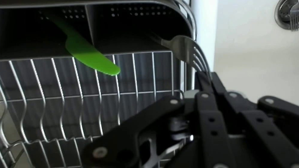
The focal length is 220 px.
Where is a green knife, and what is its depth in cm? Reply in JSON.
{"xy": [88, 52], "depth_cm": 22.3}
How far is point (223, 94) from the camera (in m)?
0.131
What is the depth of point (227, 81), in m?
0.637
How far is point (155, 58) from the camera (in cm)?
35.4
